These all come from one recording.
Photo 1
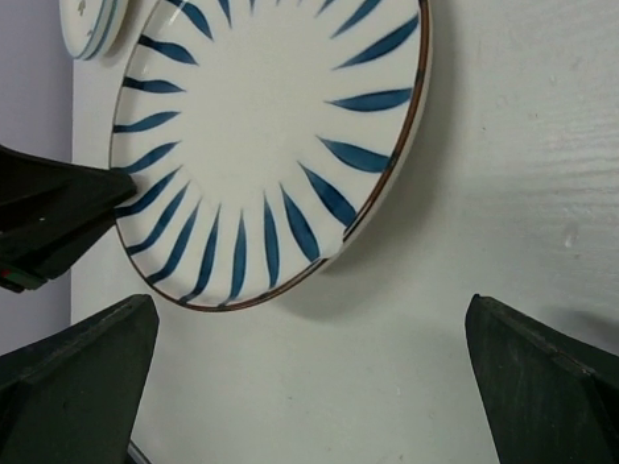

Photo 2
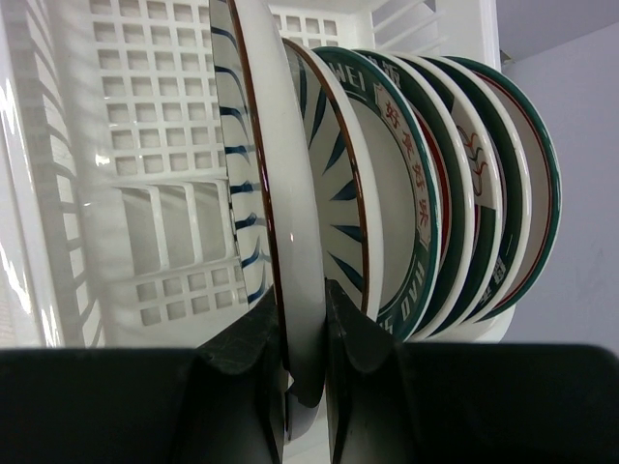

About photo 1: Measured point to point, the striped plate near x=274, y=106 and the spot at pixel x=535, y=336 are 0.18 m apart.
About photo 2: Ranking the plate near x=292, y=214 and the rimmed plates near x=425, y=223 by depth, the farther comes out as the rimmed plates.
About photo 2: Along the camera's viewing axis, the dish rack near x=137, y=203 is 0.25 m out.
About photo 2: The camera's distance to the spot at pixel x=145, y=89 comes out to 0.29 m.
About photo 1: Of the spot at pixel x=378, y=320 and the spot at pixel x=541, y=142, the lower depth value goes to the spot at pixel x=541, y=142.
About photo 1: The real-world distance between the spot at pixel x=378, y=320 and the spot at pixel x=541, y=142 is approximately 0.09 m.
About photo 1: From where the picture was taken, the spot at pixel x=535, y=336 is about 0.11 m away.
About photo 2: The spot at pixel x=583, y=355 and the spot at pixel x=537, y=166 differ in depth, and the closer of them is the spot at pixel x=583, y=355.
